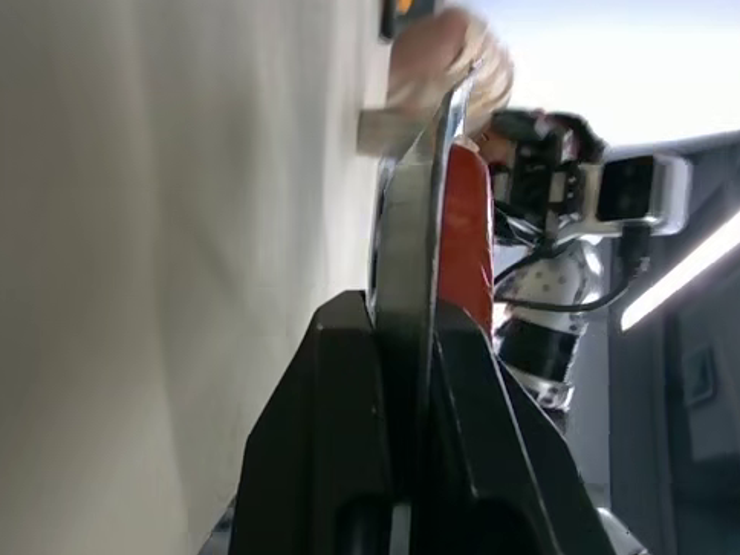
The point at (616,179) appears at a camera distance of 16.1 inches.
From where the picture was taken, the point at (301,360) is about 2.8 inches away.
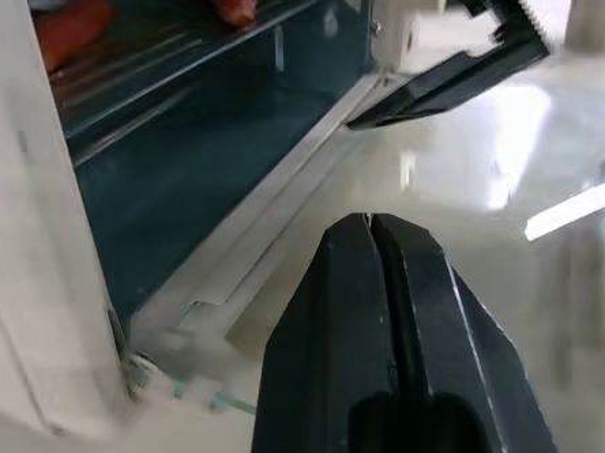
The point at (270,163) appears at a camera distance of 10.0 inches.
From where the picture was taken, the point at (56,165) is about 4.3 inches away.
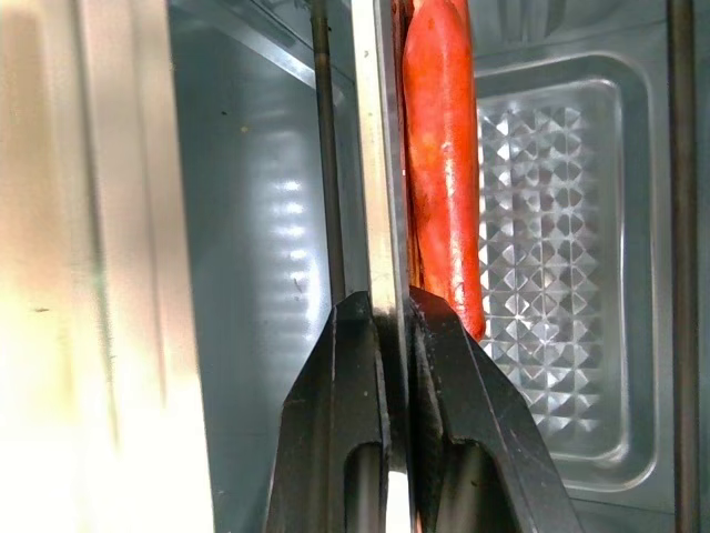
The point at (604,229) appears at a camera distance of 11.7 inches.
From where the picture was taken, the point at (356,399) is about 2.4 inches away.
